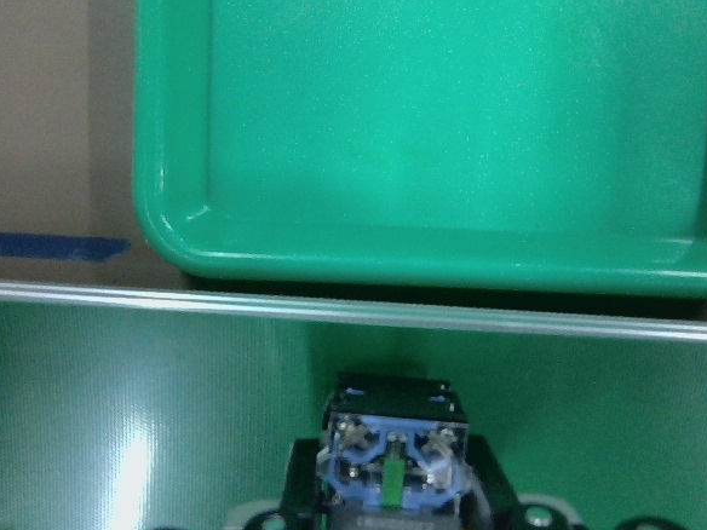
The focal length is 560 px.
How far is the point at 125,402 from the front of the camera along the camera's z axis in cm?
16.6

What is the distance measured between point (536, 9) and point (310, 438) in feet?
0.590

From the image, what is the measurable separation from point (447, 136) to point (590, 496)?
13.7cm

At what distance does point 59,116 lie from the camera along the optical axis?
22.5cm

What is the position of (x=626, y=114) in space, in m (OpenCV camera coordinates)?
(0.107, -0.059, 0.223)

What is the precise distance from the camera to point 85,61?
223mm

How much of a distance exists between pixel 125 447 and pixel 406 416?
8.9cm

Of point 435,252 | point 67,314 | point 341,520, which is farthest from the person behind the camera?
point 435,252

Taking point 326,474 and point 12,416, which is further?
point 12,416

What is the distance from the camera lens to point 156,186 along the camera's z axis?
0.202 meters

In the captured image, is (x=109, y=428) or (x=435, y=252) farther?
(x=435, y=252)

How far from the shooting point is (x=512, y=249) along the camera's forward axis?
21.5 centimetres

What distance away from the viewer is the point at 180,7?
0.667ft

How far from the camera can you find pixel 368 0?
218 mm

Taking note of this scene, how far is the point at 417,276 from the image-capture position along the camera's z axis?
0.205m

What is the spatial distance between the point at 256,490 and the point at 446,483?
66 millimetres

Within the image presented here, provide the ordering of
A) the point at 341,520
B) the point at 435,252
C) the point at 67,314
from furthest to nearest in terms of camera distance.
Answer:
the point at 435,252 → the point at 67,314 → the point at 341,520

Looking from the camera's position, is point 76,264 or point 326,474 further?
point 76,264

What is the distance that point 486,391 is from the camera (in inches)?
6.55

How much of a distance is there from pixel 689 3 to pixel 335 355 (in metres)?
0.194

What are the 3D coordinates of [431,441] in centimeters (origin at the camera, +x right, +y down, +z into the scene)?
(1.9, 4.2, 13.4)

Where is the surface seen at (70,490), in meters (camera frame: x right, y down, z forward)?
(-0.086, 0.069, 0.169)
